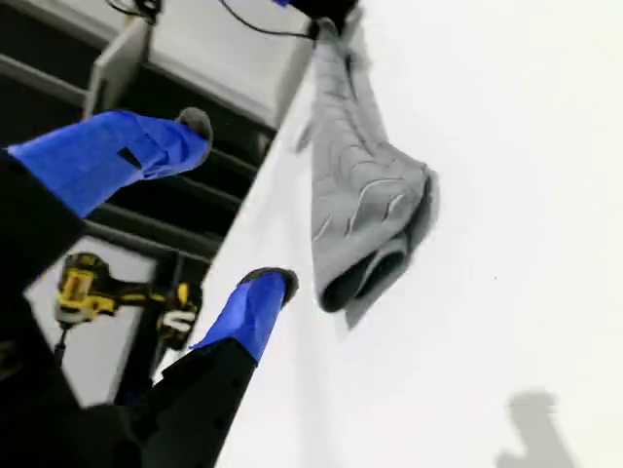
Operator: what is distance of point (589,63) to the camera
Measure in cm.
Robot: Approx. 17.0cm.
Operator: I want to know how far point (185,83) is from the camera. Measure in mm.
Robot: Approx. 1193mm.
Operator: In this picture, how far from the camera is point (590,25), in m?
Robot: Approx. 0.176m.
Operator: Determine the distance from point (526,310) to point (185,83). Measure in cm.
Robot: Approx. 120.0cm.
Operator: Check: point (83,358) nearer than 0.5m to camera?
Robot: No.
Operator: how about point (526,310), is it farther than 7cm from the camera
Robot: Yes.
